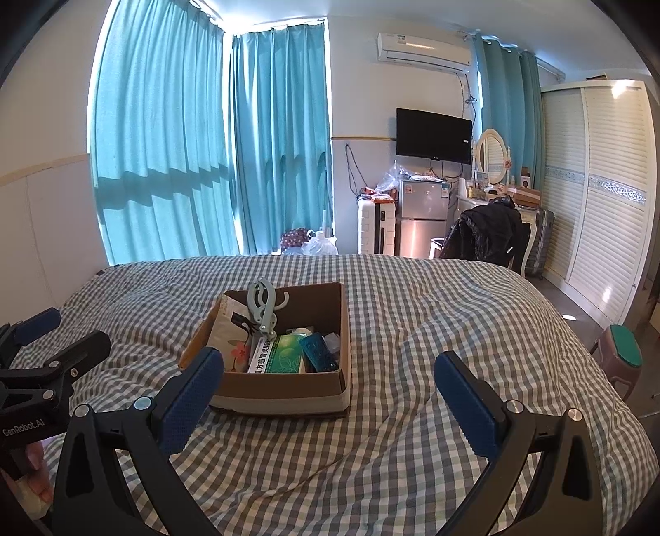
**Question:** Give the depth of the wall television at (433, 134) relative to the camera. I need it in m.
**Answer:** The wall television at (433, 134) sits about 1.848 m away.

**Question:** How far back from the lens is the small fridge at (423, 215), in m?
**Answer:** Looks like 1.889 m.

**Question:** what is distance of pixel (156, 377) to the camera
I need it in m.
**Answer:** Somewhere near 0.323 m.

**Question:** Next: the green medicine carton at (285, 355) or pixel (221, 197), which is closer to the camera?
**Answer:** The green medicine carton at (285, 355), it seems.

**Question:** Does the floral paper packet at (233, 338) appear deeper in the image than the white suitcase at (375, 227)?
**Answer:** No.

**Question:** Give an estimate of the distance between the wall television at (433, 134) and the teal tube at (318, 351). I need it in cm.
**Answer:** Approximately 222.5 cm.

